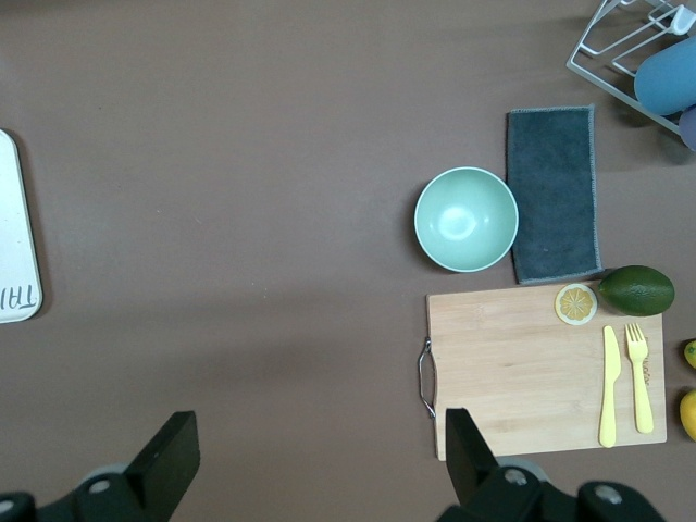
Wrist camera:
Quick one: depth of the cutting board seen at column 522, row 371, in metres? 0.583 metres
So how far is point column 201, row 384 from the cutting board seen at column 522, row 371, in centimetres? 44.8 centimetres
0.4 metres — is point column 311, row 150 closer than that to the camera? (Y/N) N
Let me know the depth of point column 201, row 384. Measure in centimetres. 58.7 centimetres
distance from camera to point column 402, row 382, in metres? 0.593 metres
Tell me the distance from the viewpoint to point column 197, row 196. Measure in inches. 22.7 inches
